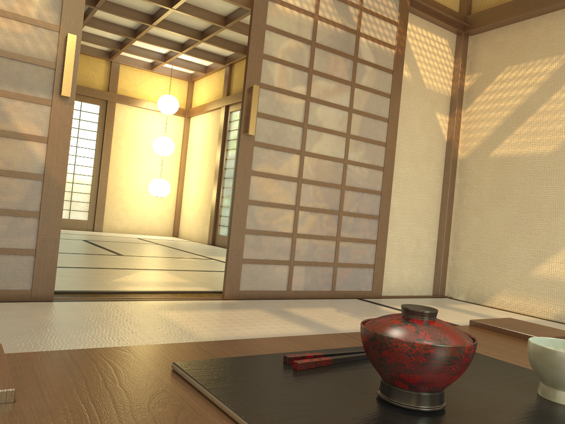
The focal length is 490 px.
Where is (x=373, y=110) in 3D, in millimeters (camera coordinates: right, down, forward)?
(656, -732, 3538)

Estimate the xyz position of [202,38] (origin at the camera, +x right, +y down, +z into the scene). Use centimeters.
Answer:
(-113, -243, 686)

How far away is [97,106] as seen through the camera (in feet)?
27.0

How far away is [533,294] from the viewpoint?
353 centimetres

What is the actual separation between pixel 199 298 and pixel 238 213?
551 mm

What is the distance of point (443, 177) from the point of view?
13.6 feet

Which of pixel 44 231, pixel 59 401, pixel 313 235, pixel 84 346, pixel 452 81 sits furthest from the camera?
pixel 452 81

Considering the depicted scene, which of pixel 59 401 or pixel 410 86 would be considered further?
pixel 410 86

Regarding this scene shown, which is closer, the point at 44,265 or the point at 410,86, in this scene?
the point at 44,265

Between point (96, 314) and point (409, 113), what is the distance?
110 inches

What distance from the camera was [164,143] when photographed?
816 cm

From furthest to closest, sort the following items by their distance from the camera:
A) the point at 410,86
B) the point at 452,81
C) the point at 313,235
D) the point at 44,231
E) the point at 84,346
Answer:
the point at 452,81, the point at 410,86, the point at 313,235, the point at 44,231, the point at 84,346

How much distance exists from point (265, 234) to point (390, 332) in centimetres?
266

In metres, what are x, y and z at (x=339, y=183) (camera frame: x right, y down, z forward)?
(0.39, -0.20, 3.39)

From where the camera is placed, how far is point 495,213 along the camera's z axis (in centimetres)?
384

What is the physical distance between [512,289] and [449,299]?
18.5 inches

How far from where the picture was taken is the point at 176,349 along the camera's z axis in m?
0.55

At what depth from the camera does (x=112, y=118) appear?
27.3ft

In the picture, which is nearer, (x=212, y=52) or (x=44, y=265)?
(x=44, y=265)

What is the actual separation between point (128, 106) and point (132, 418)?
8760 millimetres

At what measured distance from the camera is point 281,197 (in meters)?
3.13

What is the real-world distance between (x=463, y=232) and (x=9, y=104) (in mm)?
3365

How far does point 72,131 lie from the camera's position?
8.02 m
